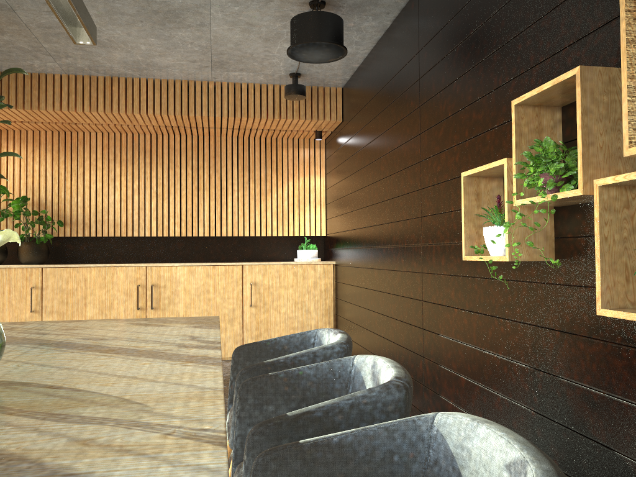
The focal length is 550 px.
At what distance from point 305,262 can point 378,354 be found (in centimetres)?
220

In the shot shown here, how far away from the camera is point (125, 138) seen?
7.61 metres

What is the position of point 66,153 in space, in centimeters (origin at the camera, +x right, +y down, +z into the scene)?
(-341, -115, 747)

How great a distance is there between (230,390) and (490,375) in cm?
154

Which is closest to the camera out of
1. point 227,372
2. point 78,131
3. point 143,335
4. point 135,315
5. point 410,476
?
point 410,476

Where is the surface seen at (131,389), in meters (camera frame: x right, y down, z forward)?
(-0.62, 0.50, 1.83)

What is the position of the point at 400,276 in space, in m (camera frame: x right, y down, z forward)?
(0.73, 0.34, 4.84)

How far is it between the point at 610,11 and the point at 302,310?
5640mm

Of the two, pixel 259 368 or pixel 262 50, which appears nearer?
pixel 259 368

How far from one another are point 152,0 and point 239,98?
7.35ft

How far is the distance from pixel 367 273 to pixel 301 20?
2.67 m

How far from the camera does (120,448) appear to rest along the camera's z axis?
1.26 meters

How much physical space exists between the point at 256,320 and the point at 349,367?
16.3 feet

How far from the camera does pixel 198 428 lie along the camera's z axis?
55.5 inches

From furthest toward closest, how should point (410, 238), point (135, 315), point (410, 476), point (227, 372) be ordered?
point (135, 315), point (227, 372), point (410, 238), point (410, 476)

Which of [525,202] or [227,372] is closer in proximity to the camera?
[525,202]

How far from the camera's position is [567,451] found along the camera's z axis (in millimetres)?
2551

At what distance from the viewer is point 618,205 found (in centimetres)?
200

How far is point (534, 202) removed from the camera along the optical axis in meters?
2.29

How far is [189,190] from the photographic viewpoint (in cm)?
775

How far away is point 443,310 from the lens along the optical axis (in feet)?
12.9

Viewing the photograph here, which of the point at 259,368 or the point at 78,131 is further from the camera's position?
the point at 78,131

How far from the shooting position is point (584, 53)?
2.42m
